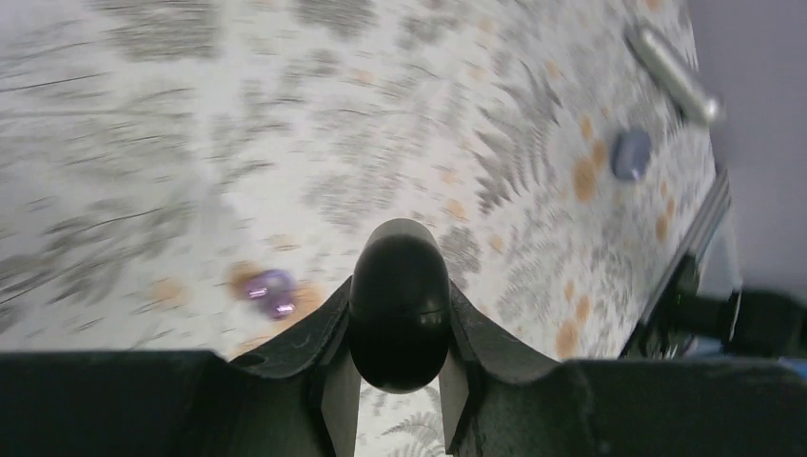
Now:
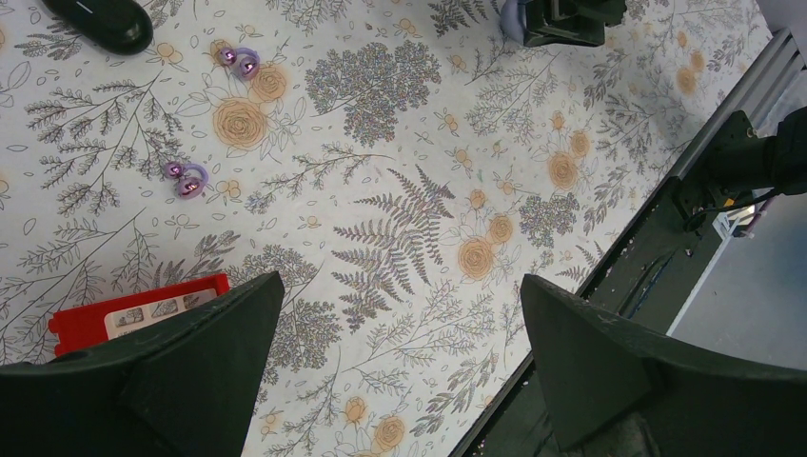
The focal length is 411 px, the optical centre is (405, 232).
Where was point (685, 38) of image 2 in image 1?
[666, 188]
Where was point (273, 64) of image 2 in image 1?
[308, 282]
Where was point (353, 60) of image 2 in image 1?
hidden
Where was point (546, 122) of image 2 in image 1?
[560, 294]
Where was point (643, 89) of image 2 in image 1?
[633, 242]
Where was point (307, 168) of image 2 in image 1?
hidden
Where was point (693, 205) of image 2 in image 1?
[653, 349]
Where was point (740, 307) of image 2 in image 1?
hidden
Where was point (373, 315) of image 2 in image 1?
out of view
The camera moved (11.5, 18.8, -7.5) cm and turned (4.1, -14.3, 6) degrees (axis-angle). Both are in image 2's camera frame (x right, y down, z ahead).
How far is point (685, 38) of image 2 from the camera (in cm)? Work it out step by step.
Same point in image 1: (666, 188)
Lens distortion: small
Without the rotation = (666, 188) rotated by (-4.1, 14.3, -6) degrees = (831, 172)
Disparity in x = 831 − 685 = 146 px
Pixels from centre = 831 − 405 = 426 px
Depth = (focal length × move right − pixels from centre × move ahead) ÷ disparity = (411 × 11.5 − 426 × (-7.5)) ÷ 146 = (4726.5 − (-3195)) ÷ 146 = 7921.5 ÷ 146 = 54.3 cm
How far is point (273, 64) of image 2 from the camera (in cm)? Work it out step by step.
Same point in image 1: (308, 282)
Lens distortion: small
Without the rotation = (308, 282) rotated by (-4.1, 14.3, -6) degrees = (419, 315)
Disparity in y = 315 − 64 = 251 px
Pixels from centre = 315 − 232 = 83 px
Depth = (focal length × move down − pixels from centre × move ahead) ÷ disparity = (411 × 18.8 − 83 × (-7.5)) ÷ 251 = (7726.8 − (-622.5)) ÷ 251 = 8349.3 ÷ 251 = 33.3 cm
